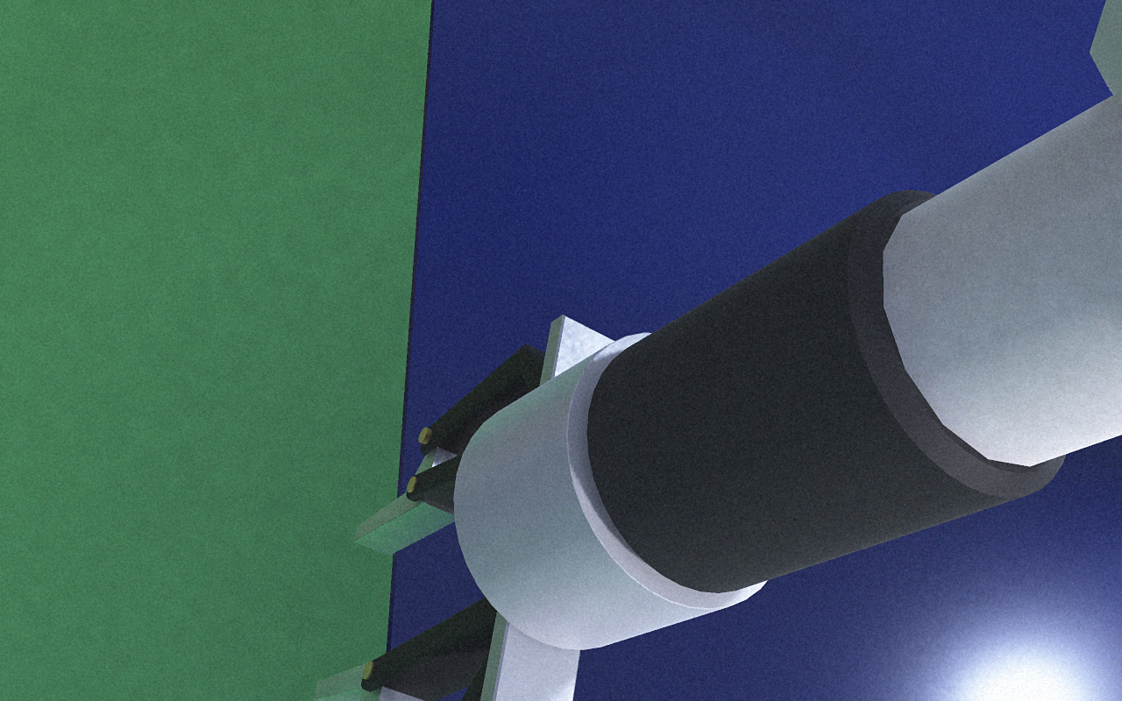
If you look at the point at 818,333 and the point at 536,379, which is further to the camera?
the point at 536,379

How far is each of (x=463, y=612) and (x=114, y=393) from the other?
3.516ft

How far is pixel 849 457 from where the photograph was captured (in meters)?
0.20

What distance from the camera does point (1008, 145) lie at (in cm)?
67.6

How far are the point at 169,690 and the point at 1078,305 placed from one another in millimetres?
1094

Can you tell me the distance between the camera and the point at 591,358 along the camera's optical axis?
256 mm

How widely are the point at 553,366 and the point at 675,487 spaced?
0.09m

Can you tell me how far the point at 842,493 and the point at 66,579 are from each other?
3.650ft

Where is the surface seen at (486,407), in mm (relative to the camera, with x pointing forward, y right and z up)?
(338, -19, -15)

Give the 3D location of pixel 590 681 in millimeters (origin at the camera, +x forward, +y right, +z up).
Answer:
(528, 12, -133)

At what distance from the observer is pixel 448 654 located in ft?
0.98

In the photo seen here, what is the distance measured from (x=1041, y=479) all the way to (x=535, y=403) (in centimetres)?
10.1

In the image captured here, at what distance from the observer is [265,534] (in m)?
1.21

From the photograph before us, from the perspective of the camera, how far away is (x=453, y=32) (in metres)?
0.70

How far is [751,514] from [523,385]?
0.396 ft

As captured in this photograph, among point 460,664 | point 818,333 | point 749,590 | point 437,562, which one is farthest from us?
point 437,562

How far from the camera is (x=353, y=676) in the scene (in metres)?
0.34

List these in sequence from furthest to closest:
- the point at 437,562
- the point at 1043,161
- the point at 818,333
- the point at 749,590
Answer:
the point at 437,562, the point at 749,590, the point at 818,333, the point at 1043,161

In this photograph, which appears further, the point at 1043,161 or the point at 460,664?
the point at 460,664

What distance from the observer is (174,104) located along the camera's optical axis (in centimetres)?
146.6

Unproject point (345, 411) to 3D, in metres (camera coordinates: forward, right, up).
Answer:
(1.281, -0.211, -0.060)

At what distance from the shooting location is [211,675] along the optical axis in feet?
3.76
